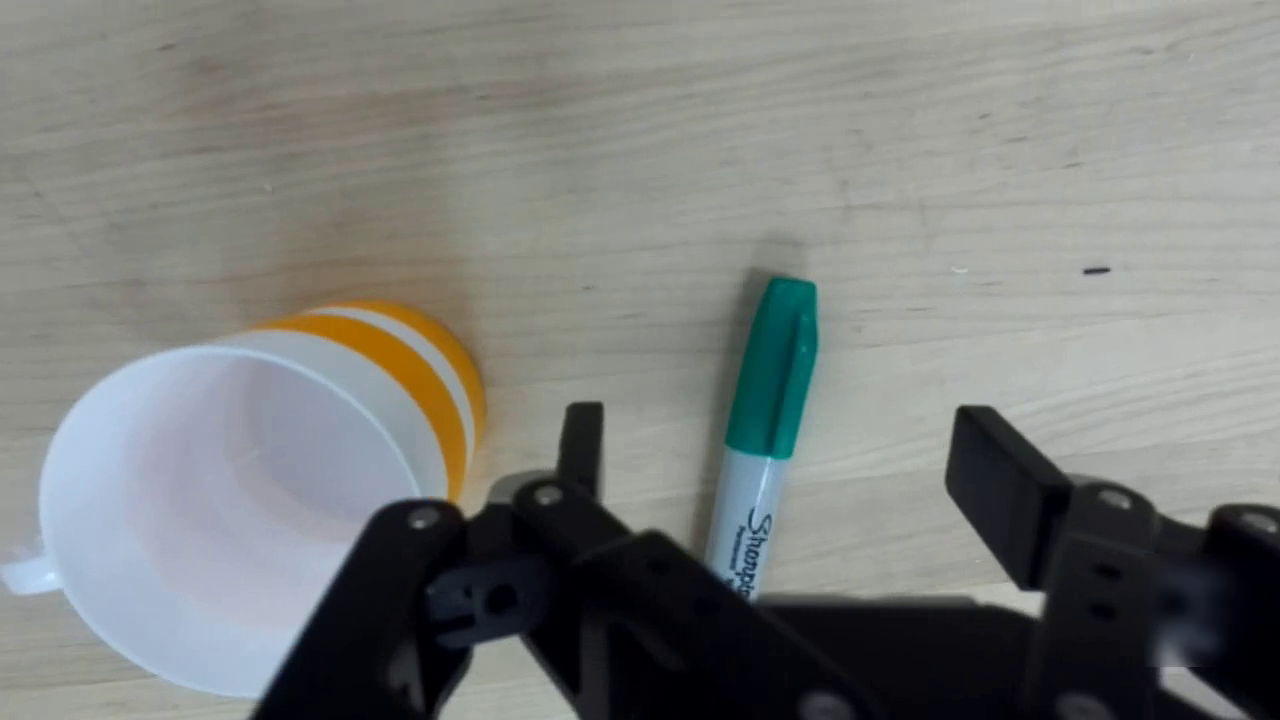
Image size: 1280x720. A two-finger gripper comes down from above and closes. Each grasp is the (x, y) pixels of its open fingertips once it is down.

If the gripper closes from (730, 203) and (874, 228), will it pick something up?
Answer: No

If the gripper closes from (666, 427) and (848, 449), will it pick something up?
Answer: Yes

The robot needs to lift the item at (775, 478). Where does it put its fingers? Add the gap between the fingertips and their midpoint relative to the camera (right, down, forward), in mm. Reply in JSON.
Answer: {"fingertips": [[689, 428], [825, 447]], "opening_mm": 43, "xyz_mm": [35, 24, 227]}

